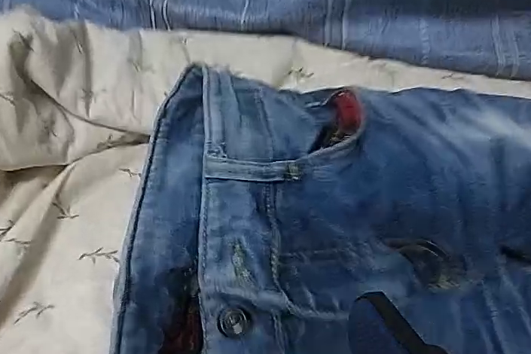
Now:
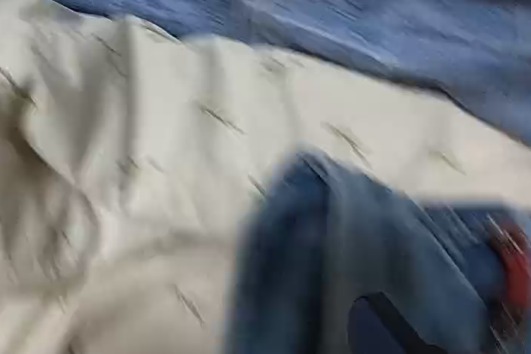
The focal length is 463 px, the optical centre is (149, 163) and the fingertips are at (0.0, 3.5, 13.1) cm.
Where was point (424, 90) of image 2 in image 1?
[277, 34]
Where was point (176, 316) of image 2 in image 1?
[125, 181]
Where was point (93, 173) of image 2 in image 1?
[68, 94]
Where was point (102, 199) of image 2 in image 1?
[74, 108]
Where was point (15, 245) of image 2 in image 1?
[24, 129]
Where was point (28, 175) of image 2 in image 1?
[30, 95]
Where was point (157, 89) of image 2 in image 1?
[104, 54]
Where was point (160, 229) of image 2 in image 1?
[111, 128]
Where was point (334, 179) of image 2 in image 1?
[206, 74]
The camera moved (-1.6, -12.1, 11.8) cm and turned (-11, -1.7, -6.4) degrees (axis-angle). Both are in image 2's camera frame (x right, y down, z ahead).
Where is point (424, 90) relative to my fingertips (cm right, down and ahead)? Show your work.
In image 1: (277, 34)
Lens distortion: large, but it has little effect on this depth
Without the rotation = (277, 34) rotated by (11, 1.7, 6.4) degrees = (322, -52)
Parallax in y = -52 − 90 = -142 px
Pixels from centre = -52 − 163 = -215 px
Depth = (focal length × move down − pixels from centre × move ahead) / parallax = (463 × (-12.1) − (-215) × 11.8) / (-142) = (-5602.3 − (-2537)) / (-142) = -3065.3 / (-142) = 21.6 cm
Right of the camera ≈ 14.9 cm
Down from the camera ≈ -3.9 cm
From the fingertips = (right, down, depth) − fingertips = (14.9, -3.9, 21.6) − (0.0, 3.5, 13.1) = (14.9, -7.4, 8.5) cm
Between the fingers? no
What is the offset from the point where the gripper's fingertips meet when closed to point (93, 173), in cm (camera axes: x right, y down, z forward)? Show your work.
In image 1: (68, 94)
Lens distortion: small
Without the rotation = (68, 94) rotated by (11, 1.7, 6.4) degrees = (92, -8)
Parallax in y = -8 − 173 = -181 px
Pixels from centre = -8 − 163 = -171 px
Depth = (focal length × move down − pixels from centre × move ahead) / parallax = (463 × (-12.1) − (-171) × 11.8) / (-181) = (-5602.3 − (-2017.8)) / (-181) = -3584.5 / (-181) = 19.8 cm
Right of the camera = (x − centre x) × depth / focal length = (93 − 149) × 19.8 / 463 = -2.4 cm
Down from the camera = (y − centre y) × depth / focal length = (173 − 163) × 19.8 / 463 = 0.4 cm
From the fingertips = (right, down, depth) − fingertips = (-2.4, 0.4, 19.8) − (0.0, 3.5, 13.1) = (-2.4, -3.1, 6.7) cm
Between the fingers? no
